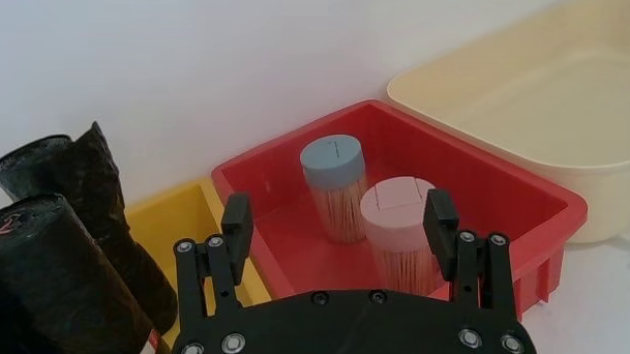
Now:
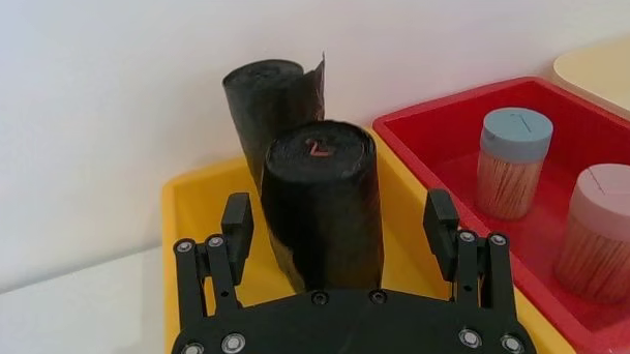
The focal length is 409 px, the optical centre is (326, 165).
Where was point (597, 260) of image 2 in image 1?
[394, 273]
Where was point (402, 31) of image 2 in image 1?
[223, 81]
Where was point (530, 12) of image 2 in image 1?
[353, 43]
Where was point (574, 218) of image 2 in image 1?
[366, 237]
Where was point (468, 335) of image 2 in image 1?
on the gripper
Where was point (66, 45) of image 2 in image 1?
out of view
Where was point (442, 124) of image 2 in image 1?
[288, 160]
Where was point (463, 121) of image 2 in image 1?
hidden
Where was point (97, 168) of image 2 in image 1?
out of view
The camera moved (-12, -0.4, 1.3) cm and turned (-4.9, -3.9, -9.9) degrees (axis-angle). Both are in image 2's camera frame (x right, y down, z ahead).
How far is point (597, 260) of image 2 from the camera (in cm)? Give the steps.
Match in image 1: (394, 273)
Lens distortion: small
Without the rotation = (394, 273) rotated by (4.9, 3.9, 9.9) degrees = (405, 250)
Shift in x = 405 − 597 = -192 px
Pixels from centre = 405 − 326 = 79 px
Depth = (focal length × move right − pixels from centre × move ahead) / shift = (409 × (-12) − 79 × 1.3) / (-192) = (-4908 − 102.7) / (-192) = -5010.7 / (-192) = 26.1 cm
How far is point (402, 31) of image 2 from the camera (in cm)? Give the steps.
Match in image 1: (223, 81)
Lens distortion: small
Without the rotation = (223, 81) rotated by (4.9, 3.9, 9.9) degrees = (269, 31)
Shift in x = 269 − 402 = -133 px
Pixels from centre = 269 − 326 = -57 px
Depth = (focal length × move right − pixels from centre × move ahead) / shift = (409 × (-12) − (-57) × 1.3) / (-133) = (-4908 − (-74.1)) / (-133) = -4833.9 / (-133) = 36.3 cm
